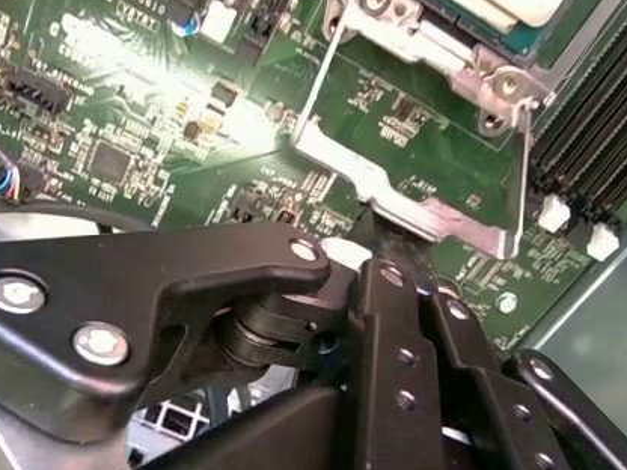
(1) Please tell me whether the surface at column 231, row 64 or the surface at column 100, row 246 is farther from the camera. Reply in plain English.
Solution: As for the surface at column 231, row 64 and the surface at column 100, row 246, the farther away is the surface at column 231, row 64.
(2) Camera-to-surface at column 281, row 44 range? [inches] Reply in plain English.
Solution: Judging by eye, the surface at column 281, row 44 is 7.2in from the camera.
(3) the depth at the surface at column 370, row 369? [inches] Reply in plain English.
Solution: The image puts the surface at column 370, row 369 at a depth of 3.3in.
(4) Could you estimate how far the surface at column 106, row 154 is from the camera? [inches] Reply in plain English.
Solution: Relative to the camera, the surface at column 106, row 154 sits at a depth of 7.9in.
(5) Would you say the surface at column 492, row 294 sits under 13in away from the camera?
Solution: yes
